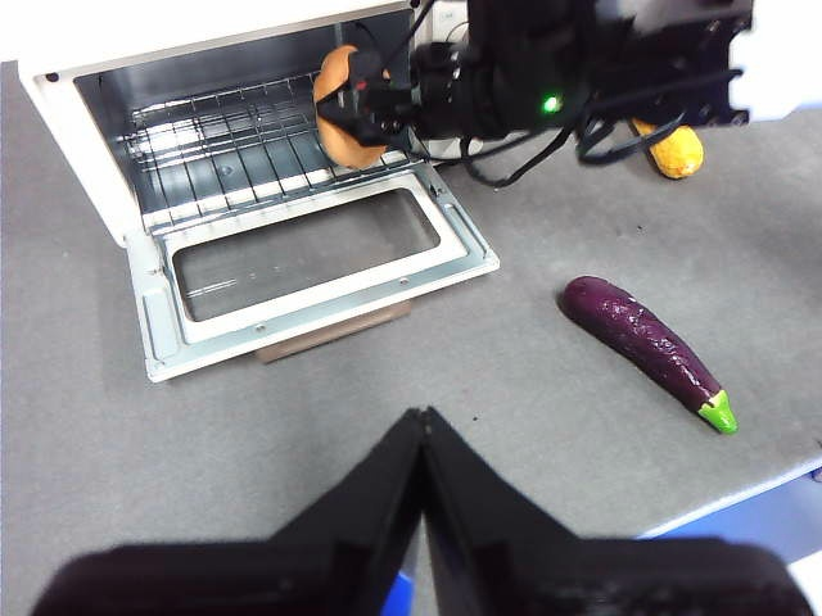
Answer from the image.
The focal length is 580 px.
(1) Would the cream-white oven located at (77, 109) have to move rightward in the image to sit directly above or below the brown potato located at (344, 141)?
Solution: Yes
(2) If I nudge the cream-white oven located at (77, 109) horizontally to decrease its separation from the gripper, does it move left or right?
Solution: Right
